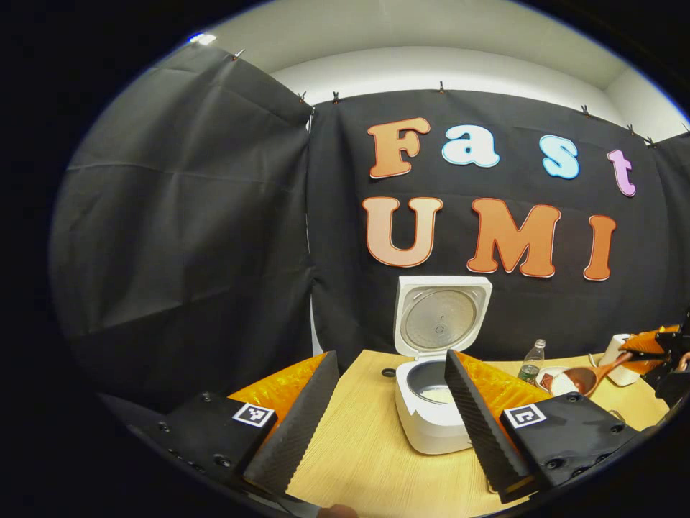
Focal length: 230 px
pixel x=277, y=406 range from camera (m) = 0.083
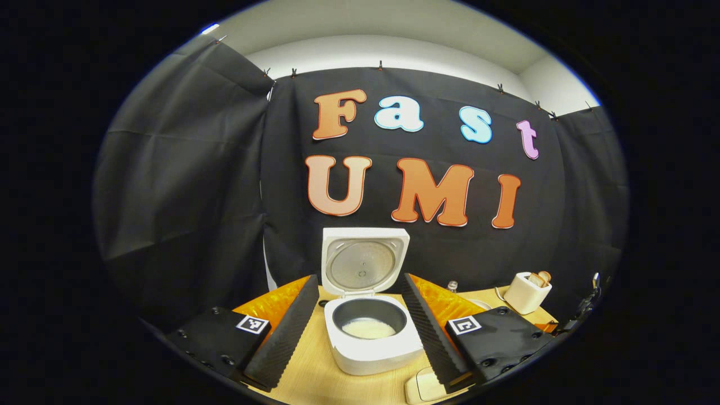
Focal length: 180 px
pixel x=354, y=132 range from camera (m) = 0.773
